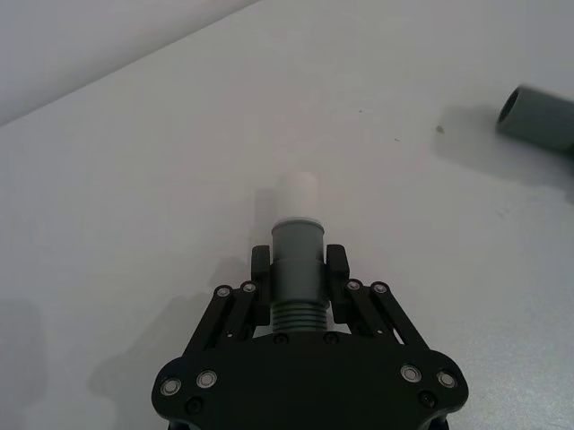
- distance from camera to point <96, 315>: 16.7cm.
- the whitish-tipped cuff at <295, 238> depth: 16.3cm.
- distance from camera to point <249, 411>: 8.7cm.
- measured depth of point <145, 235>: 19.1cm.
- the whitish-tipped cuff at <295, 238>–point <358, 190> distance: 6.2cm.
- point <478, 364>/point <358, 190> closer to camera: Point <478, 364>.
- distance from camera to point <153, 285>: 17.6cm.
